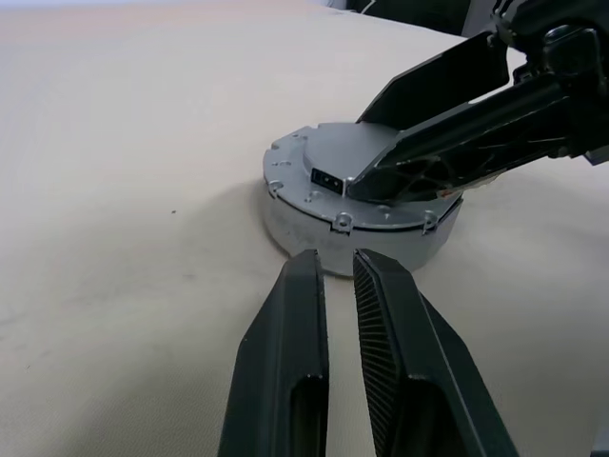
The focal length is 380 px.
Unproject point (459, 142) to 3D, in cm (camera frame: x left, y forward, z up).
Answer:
(-4.8, 11.4, 2.8)

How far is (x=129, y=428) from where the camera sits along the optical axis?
106mm

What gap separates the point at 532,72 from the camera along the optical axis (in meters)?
0.121

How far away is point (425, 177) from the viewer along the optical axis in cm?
12.6

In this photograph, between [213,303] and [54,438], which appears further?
[213,303]

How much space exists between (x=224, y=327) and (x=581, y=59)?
140 millimetres

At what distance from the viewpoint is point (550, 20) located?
108 millimetres

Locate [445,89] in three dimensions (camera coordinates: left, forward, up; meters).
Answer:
(-0.065, 0.168, 0.065)

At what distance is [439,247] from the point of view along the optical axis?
0.161m

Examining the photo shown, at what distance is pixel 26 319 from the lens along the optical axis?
0.131m

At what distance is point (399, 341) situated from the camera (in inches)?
2.46

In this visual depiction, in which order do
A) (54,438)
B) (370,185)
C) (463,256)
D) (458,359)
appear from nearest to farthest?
1. (458,359)
2. (54,438)
3. (370,185)
4. (463,256)

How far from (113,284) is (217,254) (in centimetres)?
4.3

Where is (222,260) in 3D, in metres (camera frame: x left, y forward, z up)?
(0.035, 0.163, -0.012)

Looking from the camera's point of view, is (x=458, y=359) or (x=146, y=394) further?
(x=146, y=394)

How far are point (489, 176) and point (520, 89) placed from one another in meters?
0.028

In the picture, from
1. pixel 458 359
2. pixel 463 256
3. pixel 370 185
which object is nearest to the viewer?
pixel 458 359

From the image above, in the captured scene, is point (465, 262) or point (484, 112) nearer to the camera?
point (484, 112)

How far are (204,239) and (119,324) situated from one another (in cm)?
5.3

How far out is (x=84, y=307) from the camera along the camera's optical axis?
5.37 inches

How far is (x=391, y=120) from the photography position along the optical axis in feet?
0.602

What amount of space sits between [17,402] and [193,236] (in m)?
0.086
